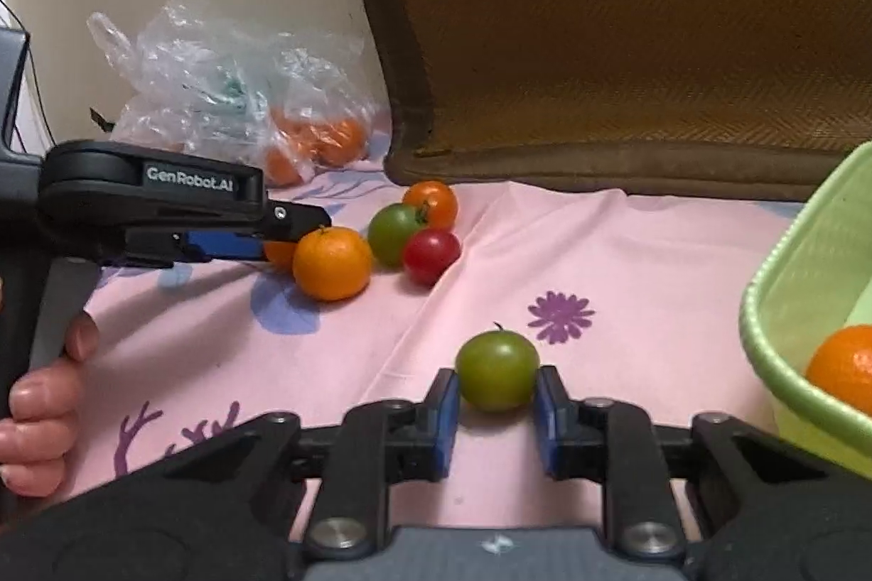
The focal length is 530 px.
From where the picture was taken, the orange located at (867, 366) is about 0.114 m away.
The width of the red tomato located at (433, 251) is 0.026 m.
The real-world distance between the green fruit located at (496, 366) and the light green basket located at (827, 273) is approximately 0.113 m.
